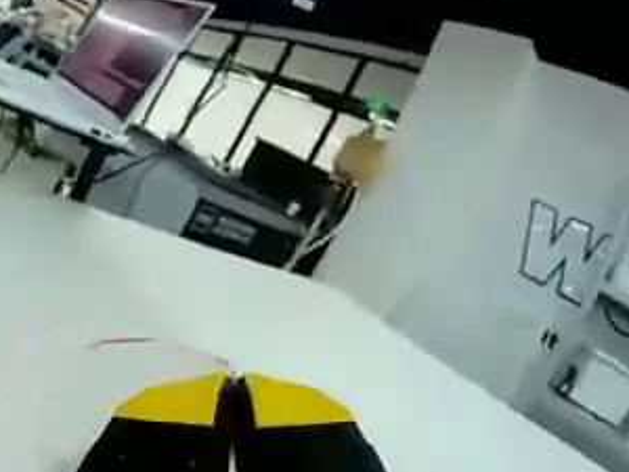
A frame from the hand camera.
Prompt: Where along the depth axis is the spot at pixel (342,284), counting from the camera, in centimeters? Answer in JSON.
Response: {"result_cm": 303.2}

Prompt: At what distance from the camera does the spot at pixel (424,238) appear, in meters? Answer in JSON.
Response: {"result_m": 2.855}

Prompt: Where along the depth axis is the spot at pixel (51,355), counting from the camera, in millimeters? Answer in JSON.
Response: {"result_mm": 279}

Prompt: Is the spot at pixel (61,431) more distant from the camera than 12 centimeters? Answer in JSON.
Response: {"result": true}

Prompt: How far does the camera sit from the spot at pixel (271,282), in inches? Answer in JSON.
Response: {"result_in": 36.9}

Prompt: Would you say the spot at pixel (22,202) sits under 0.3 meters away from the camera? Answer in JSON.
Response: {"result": false}

